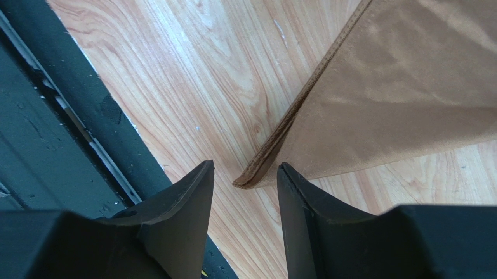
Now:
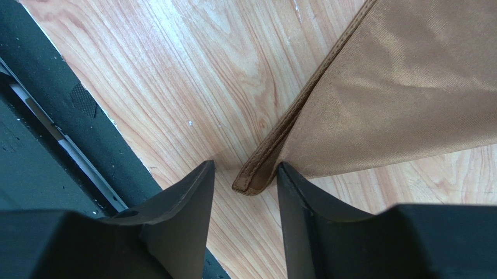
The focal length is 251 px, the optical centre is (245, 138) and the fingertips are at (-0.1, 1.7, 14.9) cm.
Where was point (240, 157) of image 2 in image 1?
[238, 157]
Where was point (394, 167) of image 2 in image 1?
[372, 168]
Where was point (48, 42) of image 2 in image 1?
[86, 63]
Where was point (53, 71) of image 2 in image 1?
[88, 86]
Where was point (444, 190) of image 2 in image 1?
[416, 188]
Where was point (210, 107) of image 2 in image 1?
[213, 115]
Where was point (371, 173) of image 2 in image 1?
[350, 172]
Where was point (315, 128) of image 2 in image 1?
[307, 135]
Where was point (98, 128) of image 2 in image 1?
[121, 133]
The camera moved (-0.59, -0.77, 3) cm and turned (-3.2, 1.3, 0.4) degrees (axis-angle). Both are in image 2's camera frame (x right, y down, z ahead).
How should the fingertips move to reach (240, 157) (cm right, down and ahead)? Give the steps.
Same point in image 1: (238, 157)
Lens distortion: small
With the camera's turn undone = (238, 157) rotated by (3.2, -1.3, -0.4) degrees = (232, 143)
Disparity in y = 143 − 157 = -14 px
Pixels from centre = 143 − 138 = 5 px
Depth = (focal length × move down − pixels from centre × move ahead) / disparity = (251 × (-0.77) − 5 × 3) / (-14) = (-193.27 − 15) / (-14) = -208.27 / (-14) = 14.9 cm
Right of the camera = (x − centre x) × depth / focal length = (240 − 245) × 14.9 / 251 = -0.3 cm
Down from the camera = (y − centre y) × depth / focal length = (157 − 138) × 14.9 / 251 = 1.1 cm
Offset = (right, down, depth) − fingertips = (-0.3, 1.1, 14.9) − (-0.1, 1.7, 14.9) = (-0.2, -0.6, 0.0) cm
Between the fingers? yes
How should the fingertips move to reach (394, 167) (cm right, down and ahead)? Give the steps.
Same point in image 1: (372, 168)
Lens distortion: small
With the camera's turn undone = (372, 168) rotated by (3.2, -1.3, -0.4) degrees = (364, 153)
Disparity in x = 364 − 394 = -30 px
Pixels from centre = 364 − 245 = 119 px
Depth = (focal length × move right − pixels from centre × move ahead) / disparity = (251 × (-0.59) − 119 × 3) / (-30) = (-148.09 − 357) / (-30) = -505.09 / (-30) = 16.8 cm
Right of the camera = (x − centre x) × depth / focal length = (394 − 245) × 16.8 / 251 = 10.0 cm
Down from the camera = (y − centre y) × depth / focal length = (167 − 138) × 16.8 / 251 = 1.9 cm
Offset = (right, down, depth) − fingertips = (10.0, 1.9, 16.8) − (-0.1, 1.7, 14.9) = (10.1, 0.2, 1.9) cm
Between the fingers? no
